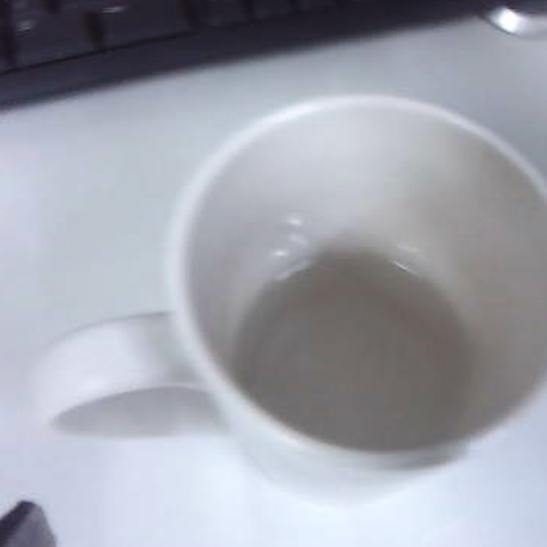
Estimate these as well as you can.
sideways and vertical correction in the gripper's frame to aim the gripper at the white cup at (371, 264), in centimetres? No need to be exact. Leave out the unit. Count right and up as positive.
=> 1, -3
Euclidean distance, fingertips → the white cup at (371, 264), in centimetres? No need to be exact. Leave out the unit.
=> 12
